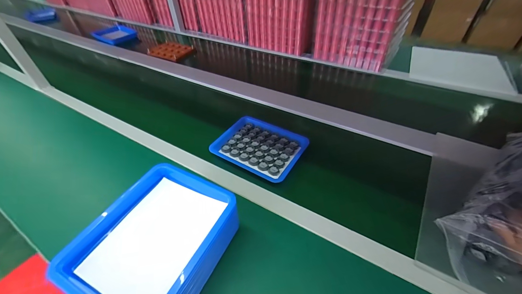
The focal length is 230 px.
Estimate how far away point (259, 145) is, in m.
0.608
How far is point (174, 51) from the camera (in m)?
1.104
